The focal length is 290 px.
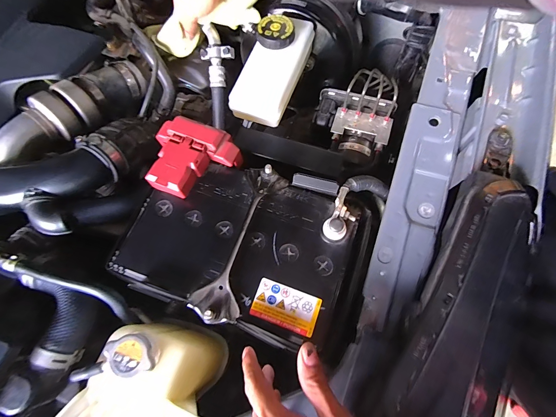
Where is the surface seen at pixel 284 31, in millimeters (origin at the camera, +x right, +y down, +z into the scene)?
(9, -254, 419)

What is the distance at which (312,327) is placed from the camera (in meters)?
0.305

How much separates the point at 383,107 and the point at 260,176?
25.5 centimetres

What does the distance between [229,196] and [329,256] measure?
0.460 ft

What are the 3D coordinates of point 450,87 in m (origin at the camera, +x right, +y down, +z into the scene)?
(0.229, -0.161, 0.387)

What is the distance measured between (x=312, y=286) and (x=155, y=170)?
0.742 ft

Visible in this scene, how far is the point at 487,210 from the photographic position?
0.908 ft

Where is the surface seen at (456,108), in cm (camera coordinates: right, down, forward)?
(23.1, -13.0, 37.7)

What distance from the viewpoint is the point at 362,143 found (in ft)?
1.558

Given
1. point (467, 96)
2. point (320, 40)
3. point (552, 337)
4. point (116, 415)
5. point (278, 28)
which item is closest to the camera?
point (552, 337)

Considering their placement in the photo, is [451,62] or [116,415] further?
[451,62]

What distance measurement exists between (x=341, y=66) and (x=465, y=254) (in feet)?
1.380

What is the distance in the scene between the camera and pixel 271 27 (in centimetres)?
42.4

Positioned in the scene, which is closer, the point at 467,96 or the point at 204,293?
the point at 204,293

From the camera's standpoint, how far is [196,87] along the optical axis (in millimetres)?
637

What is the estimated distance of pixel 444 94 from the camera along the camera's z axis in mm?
384

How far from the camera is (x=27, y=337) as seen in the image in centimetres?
35.7

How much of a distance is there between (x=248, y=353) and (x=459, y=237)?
228 mm

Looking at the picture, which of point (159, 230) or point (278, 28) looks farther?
point (278, 28)

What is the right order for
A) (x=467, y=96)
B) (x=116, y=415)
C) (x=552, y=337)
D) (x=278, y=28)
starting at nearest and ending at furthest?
1. (x=552, y=337)
2. (x=116, y=415)
3. (x=467, y=96)
4. (x=278, y=28)

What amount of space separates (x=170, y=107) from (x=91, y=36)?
15.3cm

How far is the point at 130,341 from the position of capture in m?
0.318

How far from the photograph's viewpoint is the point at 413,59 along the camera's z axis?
1.810 feet
